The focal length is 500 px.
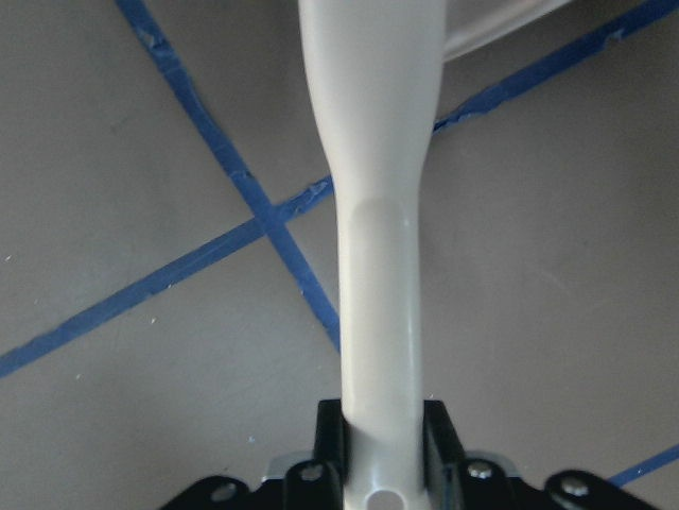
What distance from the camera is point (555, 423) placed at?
28.4 cm

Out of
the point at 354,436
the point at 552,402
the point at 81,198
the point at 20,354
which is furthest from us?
the point at 552,402

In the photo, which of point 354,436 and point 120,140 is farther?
point 120,140

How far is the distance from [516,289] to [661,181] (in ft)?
0.288

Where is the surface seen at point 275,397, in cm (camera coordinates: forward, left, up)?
(26.4, 3.9, -7.6)

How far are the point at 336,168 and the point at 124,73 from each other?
12.2 centimetres

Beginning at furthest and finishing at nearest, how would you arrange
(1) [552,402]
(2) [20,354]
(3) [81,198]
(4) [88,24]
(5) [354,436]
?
(1) [552,402]
(2) [20,354]
(3) [81,198]
(4) [88,24]
(5) [354,436]

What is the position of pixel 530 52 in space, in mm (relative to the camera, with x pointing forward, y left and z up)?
(220, -81, 90)

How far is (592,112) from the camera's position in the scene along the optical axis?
9.08 inches

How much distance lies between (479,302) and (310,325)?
8.8cm

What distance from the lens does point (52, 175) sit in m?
0.219

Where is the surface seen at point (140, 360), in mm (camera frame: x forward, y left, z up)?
(251, 105, -53)

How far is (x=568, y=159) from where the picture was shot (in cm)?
23.7

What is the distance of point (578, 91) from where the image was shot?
0.745 feet

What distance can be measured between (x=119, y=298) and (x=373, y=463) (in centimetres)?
16.0

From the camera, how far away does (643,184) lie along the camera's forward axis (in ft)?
0.800

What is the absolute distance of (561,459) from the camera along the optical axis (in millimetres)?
293

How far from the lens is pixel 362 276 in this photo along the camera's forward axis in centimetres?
13.9

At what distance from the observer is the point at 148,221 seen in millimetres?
229

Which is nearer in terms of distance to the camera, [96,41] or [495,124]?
[96,41]

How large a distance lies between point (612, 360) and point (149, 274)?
0.818 feet

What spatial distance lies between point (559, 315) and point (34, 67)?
10.69 inches
